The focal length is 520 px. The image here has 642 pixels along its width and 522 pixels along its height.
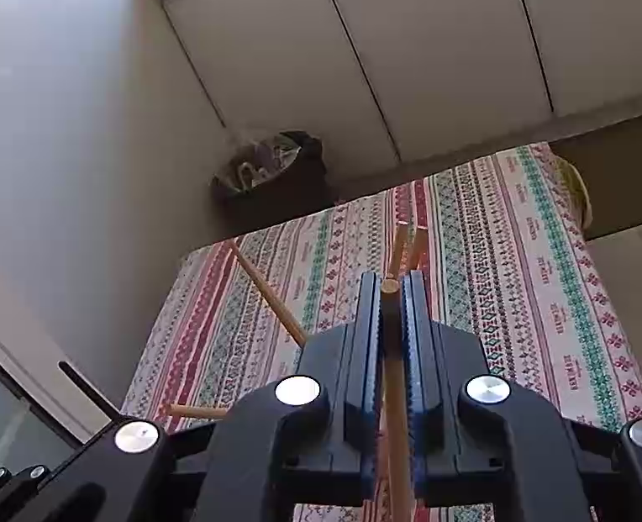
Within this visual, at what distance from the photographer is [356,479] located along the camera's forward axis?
0.236ft

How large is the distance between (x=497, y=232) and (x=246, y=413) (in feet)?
1.86

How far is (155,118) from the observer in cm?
103.2

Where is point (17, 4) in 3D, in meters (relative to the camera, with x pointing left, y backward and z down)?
(0.534, -0.689, -0.394)

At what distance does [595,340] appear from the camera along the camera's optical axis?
0.43 m

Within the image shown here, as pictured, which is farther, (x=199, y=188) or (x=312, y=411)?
(x=199, y=188)

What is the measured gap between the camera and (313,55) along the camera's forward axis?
1.12m

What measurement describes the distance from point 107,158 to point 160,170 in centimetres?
15.0

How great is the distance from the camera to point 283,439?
75 millimetres

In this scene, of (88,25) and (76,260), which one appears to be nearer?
(76,260)

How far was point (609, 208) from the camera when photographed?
0.95 meters

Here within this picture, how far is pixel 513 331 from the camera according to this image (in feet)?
1.59

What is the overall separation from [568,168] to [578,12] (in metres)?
0.47

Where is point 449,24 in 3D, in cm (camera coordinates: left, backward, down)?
(-27.3, -101.5, -50.9)

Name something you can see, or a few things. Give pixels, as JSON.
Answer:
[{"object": "tan chopstick", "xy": [396, 415]}]

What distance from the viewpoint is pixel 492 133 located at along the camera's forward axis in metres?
1.17

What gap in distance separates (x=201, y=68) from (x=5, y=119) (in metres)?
0.62

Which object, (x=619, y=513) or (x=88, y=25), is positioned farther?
(x=88, y=25)
